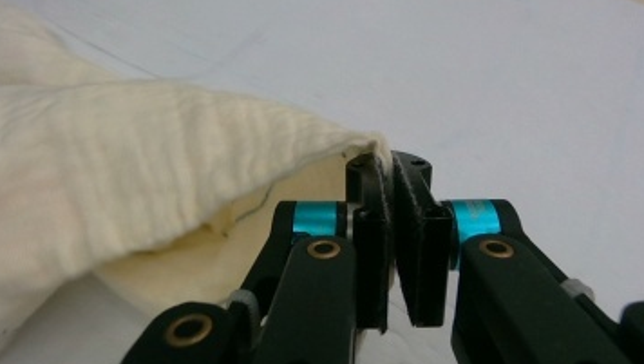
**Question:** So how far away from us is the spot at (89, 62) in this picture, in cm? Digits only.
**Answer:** 22.3

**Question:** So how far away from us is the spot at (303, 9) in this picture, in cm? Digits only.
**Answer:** 25.0

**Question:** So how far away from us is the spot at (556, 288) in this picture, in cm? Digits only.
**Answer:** 6.0

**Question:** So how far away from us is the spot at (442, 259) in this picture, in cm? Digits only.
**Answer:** 8.1

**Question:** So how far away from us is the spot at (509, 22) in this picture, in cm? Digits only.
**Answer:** 24.2

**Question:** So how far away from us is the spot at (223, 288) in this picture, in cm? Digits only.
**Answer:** 15.6

